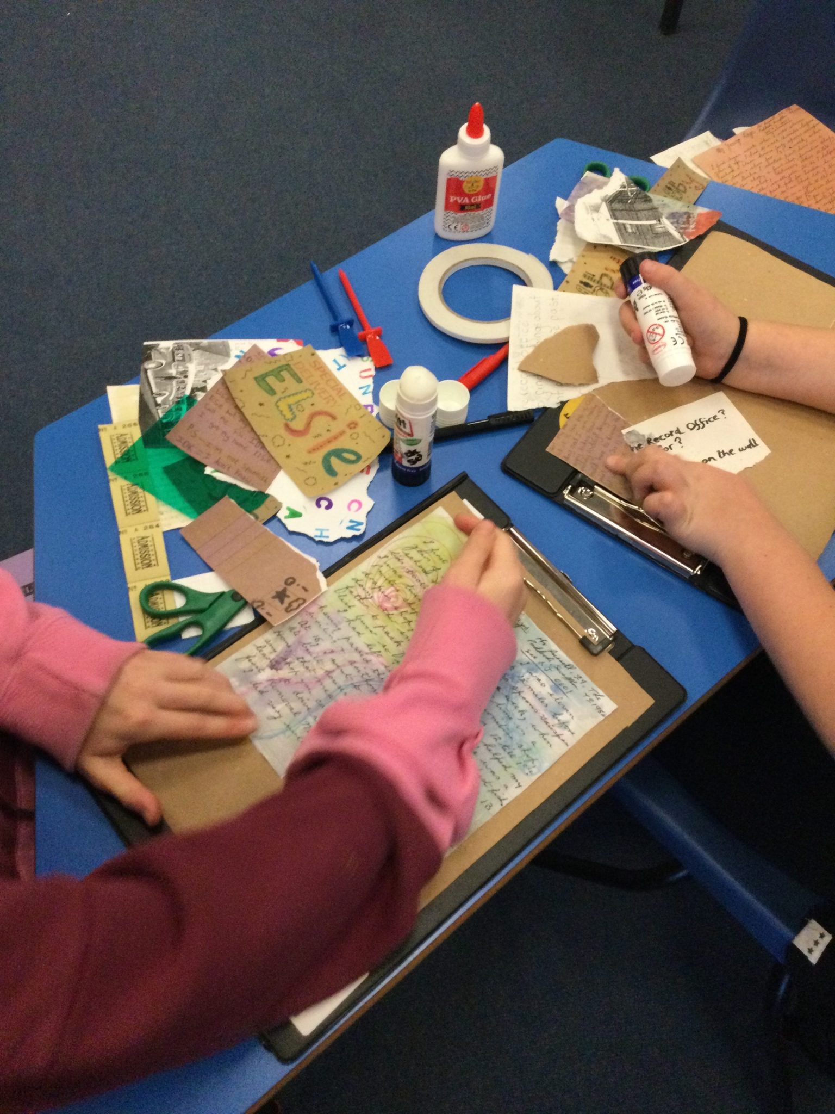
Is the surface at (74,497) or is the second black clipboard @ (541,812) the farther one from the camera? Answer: The surface at (74,497).
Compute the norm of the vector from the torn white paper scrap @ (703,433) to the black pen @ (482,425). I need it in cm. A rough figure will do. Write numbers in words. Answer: Sixteen centimetres.
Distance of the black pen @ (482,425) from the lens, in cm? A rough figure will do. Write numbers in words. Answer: Sixty-one centimetres.
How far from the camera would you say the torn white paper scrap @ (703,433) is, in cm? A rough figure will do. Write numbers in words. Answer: Sixty-two centimetres.
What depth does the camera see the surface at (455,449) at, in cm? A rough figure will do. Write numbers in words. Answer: Sixty-one centimetres.
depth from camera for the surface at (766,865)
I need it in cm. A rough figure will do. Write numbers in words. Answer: Fifty-seven centimetres.
